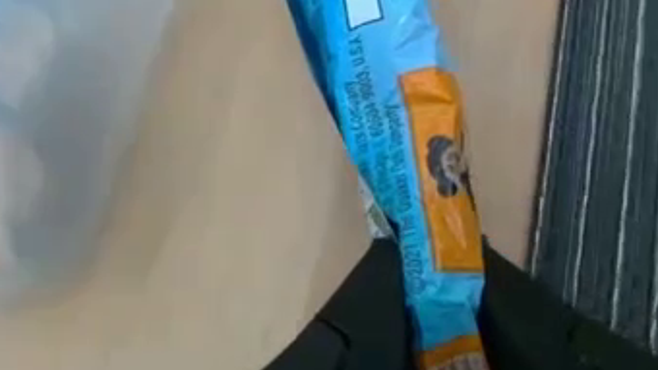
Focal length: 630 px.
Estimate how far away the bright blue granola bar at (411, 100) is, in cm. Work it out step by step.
Actual size ≈ 1.9 cm
Edge pixels: (335, 123), (458, 87)
Size in the image = √((458 - 335)² + (123 - 87)²) = 128 px
Distance = focal length · actual size / size in the image = 630 · 1.9 / 128 = 9.4 cm
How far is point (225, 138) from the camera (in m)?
0.134
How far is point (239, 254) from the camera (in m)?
0.125
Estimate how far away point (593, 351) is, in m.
0.066
